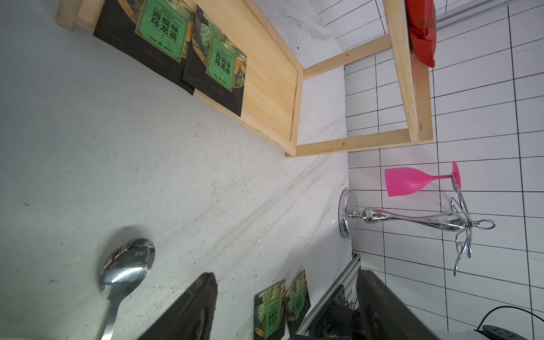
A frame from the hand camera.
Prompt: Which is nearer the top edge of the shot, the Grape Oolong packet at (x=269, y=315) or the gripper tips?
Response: the gripper tips

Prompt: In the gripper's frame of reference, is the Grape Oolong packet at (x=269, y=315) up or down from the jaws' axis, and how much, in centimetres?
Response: 25.5 centimetres down

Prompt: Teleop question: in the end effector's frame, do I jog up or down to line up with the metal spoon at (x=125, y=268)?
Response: down

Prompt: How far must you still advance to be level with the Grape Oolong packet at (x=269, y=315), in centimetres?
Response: 11.8 centimetres

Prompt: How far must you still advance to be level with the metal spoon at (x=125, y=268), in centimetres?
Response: 4.2 centimetres

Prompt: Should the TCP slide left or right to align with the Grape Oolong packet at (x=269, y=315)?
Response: left

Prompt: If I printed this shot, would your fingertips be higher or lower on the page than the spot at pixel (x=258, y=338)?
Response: higher

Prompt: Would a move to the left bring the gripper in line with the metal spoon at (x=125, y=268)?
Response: yep

